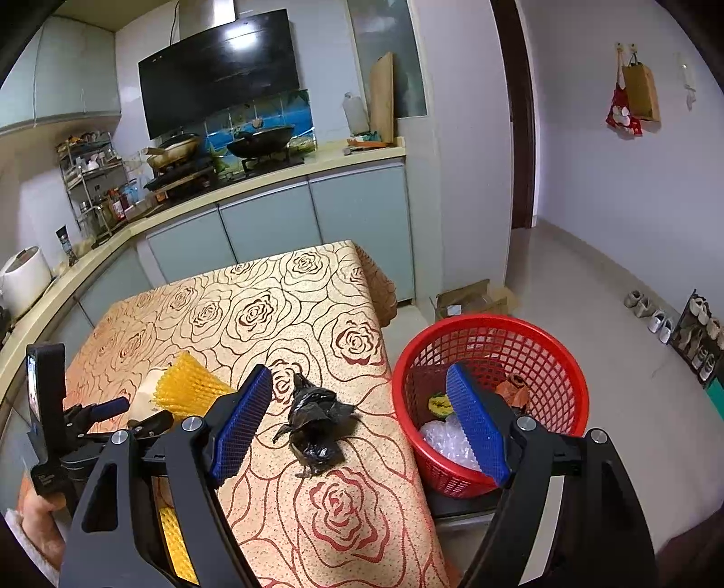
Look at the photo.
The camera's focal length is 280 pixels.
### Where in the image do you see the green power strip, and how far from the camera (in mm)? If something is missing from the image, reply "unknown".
unknown

